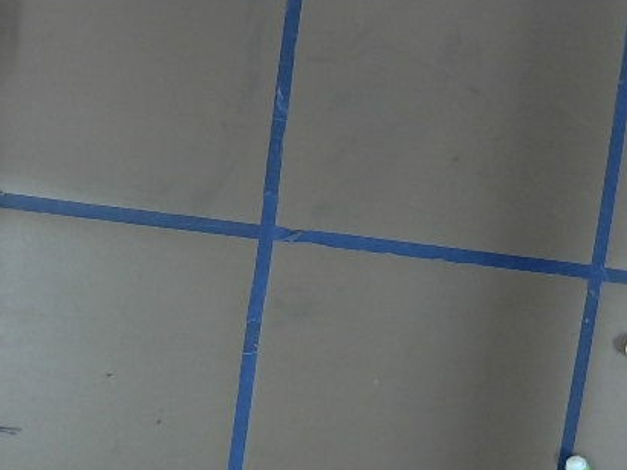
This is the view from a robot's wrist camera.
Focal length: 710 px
How far are pixel (206, 3) and pixel (22, 161) from each other (centimeters)? -> 16.0 cm
Looking at this photo, what's the depth of pixel (230, 352) (centimeters)? -> 48.5 cm
For this image, determine the depth of pixel (393, 235). Answer in centimeters. -> 49.2 cm
From pixel (454, 63), how far is pixel (230, 352) (centimeters)? -> 25.0 cm
what's the real distance pixel (29, 108) to pixel (601, 105)
Answer in centimeters. -> 38.9 cm
